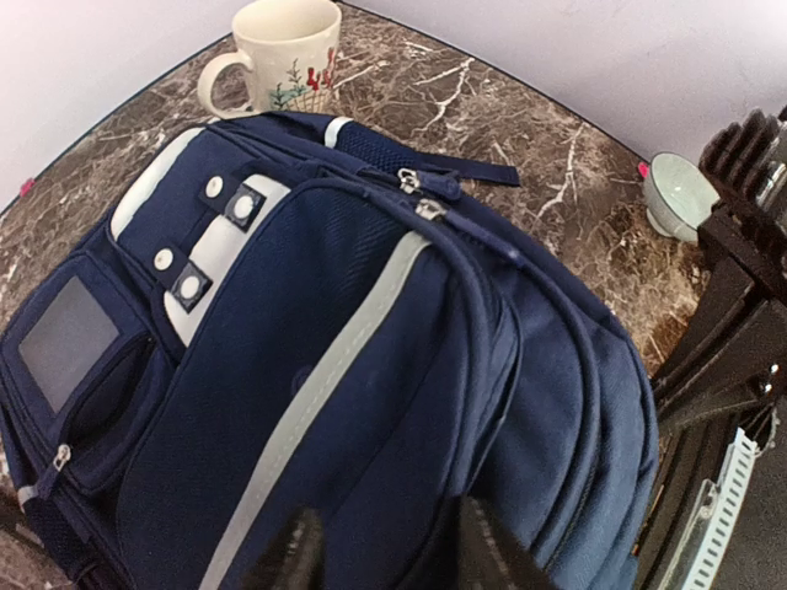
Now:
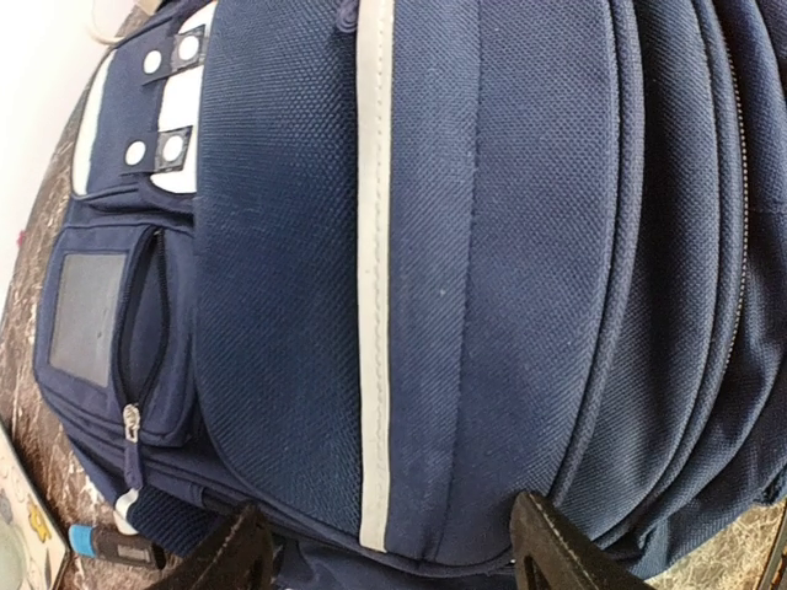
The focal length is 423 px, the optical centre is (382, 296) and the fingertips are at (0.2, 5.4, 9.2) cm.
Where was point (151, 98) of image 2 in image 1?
[198, 220]
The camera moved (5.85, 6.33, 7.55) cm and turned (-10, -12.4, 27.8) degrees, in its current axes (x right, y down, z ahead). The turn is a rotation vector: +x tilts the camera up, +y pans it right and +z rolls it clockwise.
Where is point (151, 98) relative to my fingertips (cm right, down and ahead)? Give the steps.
Match in image 1: (198, 220)
Lens distortion: too large to triangulate
Estimated depth ≈ 20.7 cm
Right of the camera ≈ -13.8 cm
Down from the camera ≈ -11.8 cm
From the fingertips = (right, down, depth) - fingertips = (-13.8, -11.8, 20.7) - (0.2, 5.4, 9.2) = (-14.0, -17.2, 11.5) cm
Is that point where the fingertips would close? no
